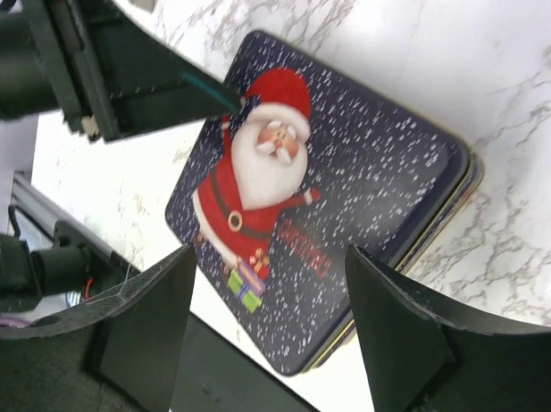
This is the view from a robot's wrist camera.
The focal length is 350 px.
Query: The spot at (295,35) closer than the spot at (495,268)? Write 1 for yes and 0 for no.
Result: 0
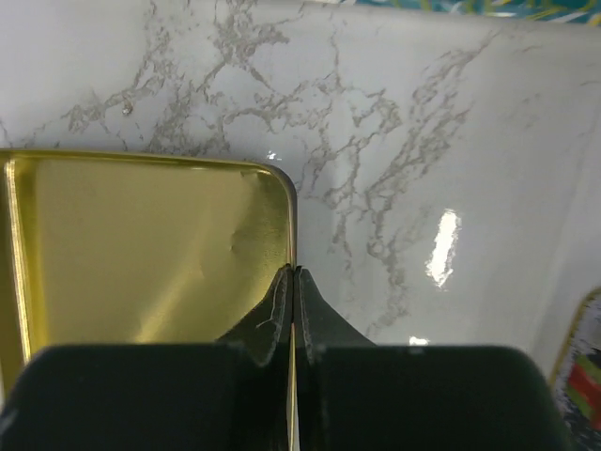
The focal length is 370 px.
Query: The spot at (526,206) closer than the spot at (90,230)? Write 1 for yes and 0 for no.
Result: 1
